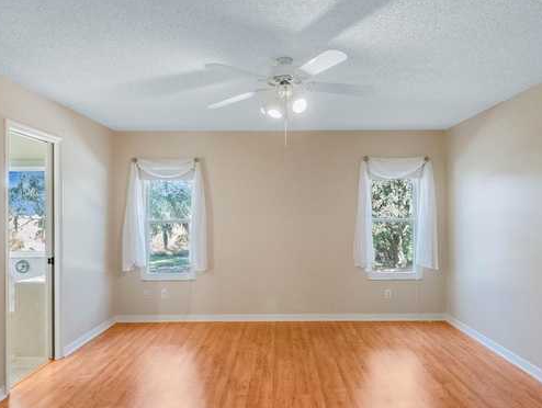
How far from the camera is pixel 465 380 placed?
2.97 metres

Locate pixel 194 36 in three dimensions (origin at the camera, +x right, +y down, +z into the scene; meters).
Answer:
(-0.47, -1.04, 2.24)

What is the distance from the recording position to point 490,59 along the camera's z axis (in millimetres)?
2538

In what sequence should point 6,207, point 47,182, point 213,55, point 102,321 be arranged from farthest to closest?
point 102,321
point 47,182
point 6,207
point 213,55

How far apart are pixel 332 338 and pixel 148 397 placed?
2.07 metres

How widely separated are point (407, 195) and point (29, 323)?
4.67m

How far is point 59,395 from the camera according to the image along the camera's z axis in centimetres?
288

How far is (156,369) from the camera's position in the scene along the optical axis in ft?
10.9

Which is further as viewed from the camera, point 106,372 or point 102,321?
point 102,321

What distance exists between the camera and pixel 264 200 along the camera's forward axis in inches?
189

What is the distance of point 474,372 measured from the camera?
3113 millimetres

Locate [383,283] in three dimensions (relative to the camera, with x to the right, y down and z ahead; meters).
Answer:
(1.52, 1.07, 4.70)

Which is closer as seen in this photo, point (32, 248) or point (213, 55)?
point (213, 55)

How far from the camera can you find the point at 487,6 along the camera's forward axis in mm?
1880

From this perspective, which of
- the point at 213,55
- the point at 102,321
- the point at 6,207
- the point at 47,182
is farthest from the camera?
the point at 102,321

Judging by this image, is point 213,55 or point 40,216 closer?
point 213,55

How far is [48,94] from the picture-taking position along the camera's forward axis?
338 cm

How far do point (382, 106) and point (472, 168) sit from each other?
1385 mm

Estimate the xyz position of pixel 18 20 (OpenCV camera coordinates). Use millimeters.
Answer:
(-1438, -1048, 2088)

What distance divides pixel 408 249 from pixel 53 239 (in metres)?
4.24

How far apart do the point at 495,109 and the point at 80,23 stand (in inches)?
149

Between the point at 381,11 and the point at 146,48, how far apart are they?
4.98 feet

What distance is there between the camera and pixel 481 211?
3.91 m
